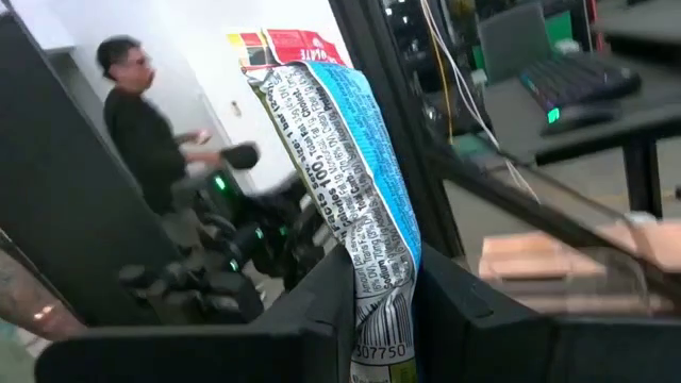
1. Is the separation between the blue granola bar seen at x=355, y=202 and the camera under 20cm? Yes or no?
yes
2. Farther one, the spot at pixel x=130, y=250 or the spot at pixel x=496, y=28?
the spot at pixel x=496, y=28
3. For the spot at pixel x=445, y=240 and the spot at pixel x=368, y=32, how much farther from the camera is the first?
7cm
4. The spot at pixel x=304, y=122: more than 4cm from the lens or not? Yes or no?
yes
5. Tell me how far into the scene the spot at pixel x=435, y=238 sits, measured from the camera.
37cm
